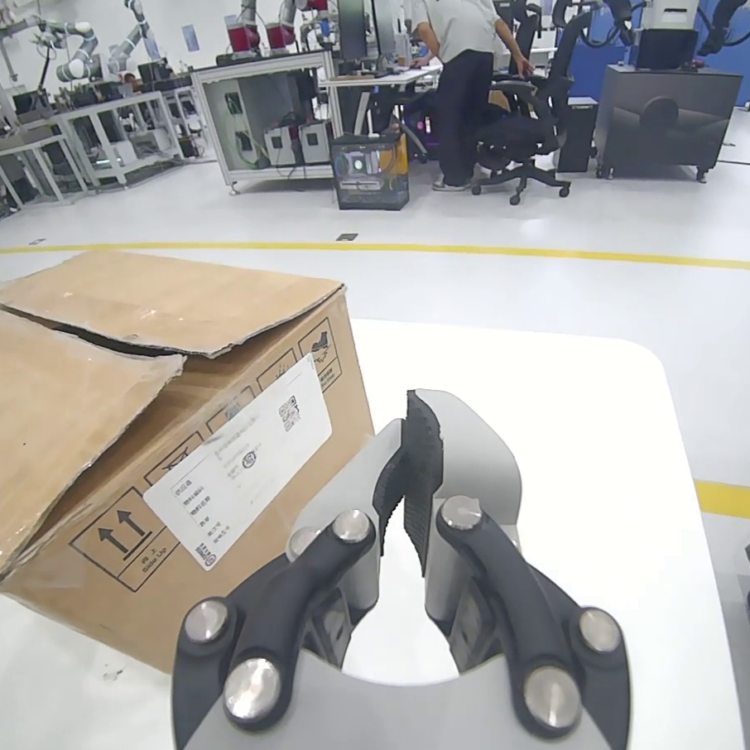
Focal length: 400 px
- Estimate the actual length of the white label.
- Maybe 12.0 cm.
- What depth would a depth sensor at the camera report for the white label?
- Estimated at 22.9 cm.
